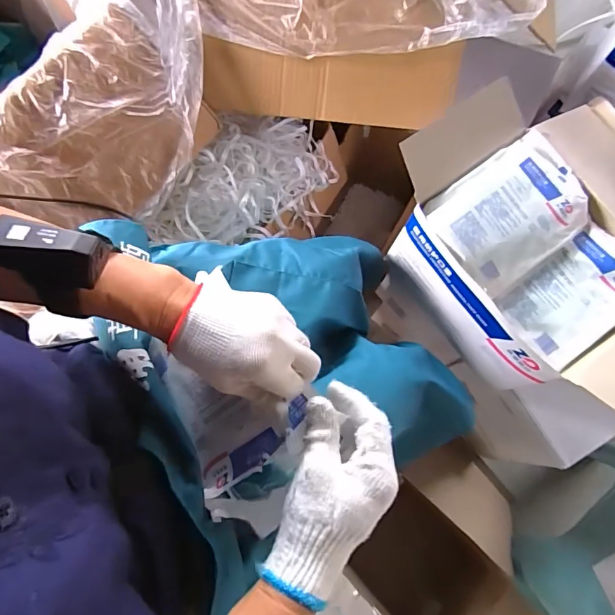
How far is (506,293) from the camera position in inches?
20.13

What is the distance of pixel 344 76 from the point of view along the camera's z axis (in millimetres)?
594

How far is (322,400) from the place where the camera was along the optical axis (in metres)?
0.34

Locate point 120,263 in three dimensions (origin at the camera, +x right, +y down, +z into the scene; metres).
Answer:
(-0.143, -0.034, 0.325)

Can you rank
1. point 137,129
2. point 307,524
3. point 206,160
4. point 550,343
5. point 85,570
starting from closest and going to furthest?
point 85,570
point 307,524
point 550,343
point 137,129
point 206,160

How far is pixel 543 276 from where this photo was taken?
1.698 ft

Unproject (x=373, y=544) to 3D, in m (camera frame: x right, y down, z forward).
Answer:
(0.148, 0.527, 0.943)

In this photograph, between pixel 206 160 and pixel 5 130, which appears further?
pixel 206 160

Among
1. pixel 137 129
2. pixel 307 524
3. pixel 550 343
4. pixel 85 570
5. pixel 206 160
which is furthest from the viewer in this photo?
pixel 206 160

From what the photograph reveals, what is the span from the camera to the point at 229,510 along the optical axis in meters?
0.38

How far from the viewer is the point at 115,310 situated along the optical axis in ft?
1.05

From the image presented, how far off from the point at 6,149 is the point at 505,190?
0.59 m

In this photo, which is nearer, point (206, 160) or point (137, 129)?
point (137, 129)

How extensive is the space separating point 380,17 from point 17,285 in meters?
0.56

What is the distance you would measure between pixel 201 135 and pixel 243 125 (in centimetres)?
8.3

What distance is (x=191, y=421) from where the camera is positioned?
398 mm

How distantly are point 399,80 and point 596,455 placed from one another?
0.78 metres

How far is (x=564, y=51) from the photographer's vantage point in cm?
103.7

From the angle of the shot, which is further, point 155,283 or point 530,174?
point 530,174

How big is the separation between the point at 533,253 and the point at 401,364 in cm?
20.4

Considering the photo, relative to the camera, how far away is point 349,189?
1.05 m

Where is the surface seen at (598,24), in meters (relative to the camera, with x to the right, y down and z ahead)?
(0.715, -0.696, 1.042)

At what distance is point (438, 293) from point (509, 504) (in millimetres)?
557
